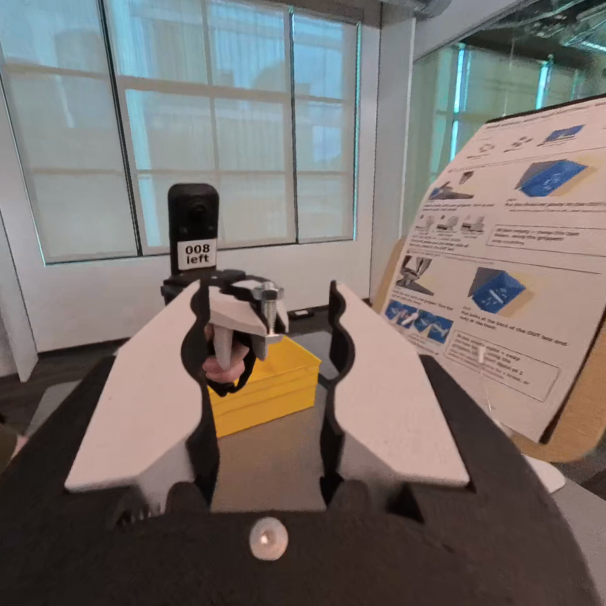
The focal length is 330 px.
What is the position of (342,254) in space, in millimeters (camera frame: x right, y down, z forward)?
(421, -527, 3721)

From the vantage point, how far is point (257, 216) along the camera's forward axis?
3229 millimetres

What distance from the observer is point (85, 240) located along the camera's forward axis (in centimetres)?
254.7

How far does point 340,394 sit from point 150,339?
0.057m

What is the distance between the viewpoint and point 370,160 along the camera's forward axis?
360.8 cm

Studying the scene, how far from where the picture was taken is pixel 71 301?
252.1 centimetres

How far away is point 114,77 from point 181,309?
10.585ft

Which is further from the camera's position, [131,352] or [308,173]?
[308,173]

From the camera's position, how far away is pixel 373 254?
3870mm

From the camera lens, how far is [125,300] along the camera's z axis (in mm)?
2719

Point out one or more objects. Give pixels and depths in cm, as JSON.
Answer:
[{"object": "tilted instruction board", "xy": [518, 256], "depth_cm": 42.3}]

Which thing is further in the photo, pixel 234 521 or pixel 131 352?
pixel 131 352

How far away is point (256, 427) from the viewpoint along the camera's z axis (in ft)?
1.943

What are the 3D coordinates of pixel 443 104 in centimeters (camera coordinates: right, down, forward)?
(156.3, -224.7, 394.2)

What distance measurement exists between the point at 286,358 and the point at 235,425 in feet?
0.669

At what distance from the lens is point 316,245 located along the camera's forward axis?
3.533 metres

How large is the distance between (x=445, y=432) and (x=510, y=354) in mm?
394

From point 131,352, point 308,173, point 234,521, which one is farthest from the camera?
point 308,173
